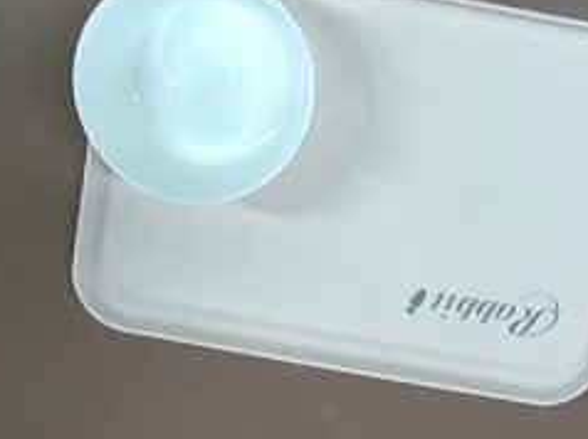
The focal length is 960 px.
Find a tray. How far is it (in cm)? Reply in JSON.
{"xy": [450, 171], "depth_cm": 53.6}
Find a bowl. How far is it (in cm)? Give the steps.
Position in the image: (193, 80)
Edges: (72, 83), (312, 83)
Apparent span = 312 − 72 = 240 px
Real span ≈ 11.7 cm
Distance from the camera = focal length × real span / apparent span = 960 × 11.7 / 240 = 46.8 cm
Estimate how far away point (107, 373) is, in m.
0.56
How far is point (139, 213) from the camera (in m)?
0.54
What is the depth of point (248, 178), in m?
0.49
